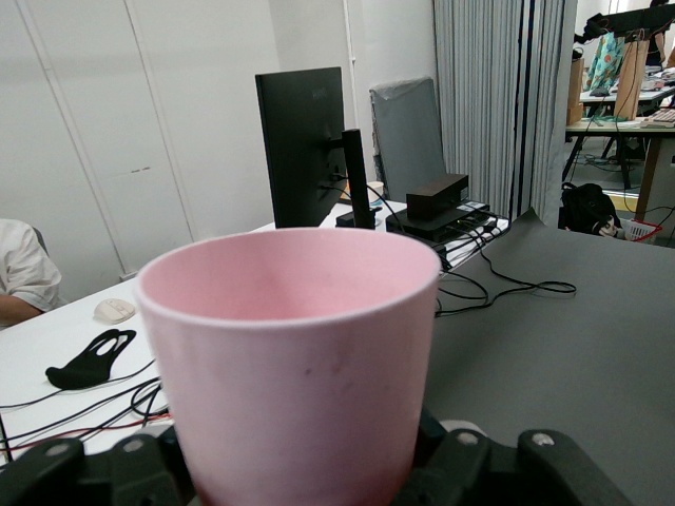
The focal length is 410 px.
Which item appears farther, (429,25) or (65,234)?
(429,25)

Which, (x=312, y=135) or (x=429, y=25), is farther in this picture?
(x=429, y=25)

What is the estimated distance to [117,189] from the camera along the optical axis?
203.4cm

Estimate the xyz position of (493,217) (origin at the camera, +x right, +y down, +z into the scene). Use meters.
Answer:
(0.428, -0.112, 1.146)

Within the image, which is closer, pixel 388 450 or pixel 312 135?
pixel 388 450

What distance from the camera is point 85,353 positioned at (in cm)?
81.8

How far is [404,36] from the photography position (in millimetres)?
2199

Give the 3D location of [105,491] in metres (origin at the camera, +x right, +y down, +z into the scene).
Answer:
(-0.060, 0.060, 0.104)

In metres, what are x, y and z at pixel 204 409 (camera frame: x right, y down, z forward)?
(-0.032, 0.036, 0.097)

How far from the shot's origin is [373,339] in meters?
0.092

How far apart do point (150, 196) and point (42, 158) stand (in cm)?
48.7

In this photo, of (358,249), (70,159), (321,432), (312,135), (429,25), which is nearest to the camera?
(321,432)

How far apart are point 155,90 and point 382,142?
119.1 centimetres

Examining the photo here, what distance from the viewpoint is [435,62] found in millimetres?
2416

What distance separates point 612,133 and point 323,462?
2.545 metres

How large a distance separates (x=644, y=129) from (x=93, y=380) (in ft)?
8.194

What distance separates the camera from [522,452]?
11.0 cm

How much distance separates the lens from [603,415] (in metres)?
0.527

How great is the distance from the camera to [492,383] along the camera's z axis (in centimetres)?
60.6

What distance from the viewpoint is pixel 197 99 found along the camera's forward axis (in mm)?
2224

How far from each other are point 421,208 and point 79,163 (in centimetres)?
167.6

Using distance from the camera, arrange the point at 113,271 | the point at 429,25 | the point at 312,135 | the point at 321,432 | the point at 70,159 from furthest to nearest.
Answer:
the point at 429,25
the point at 113,271
the point at 70,159
the point at 312,135
the point at 321,432

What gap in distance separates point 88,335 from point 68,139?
4.550ft
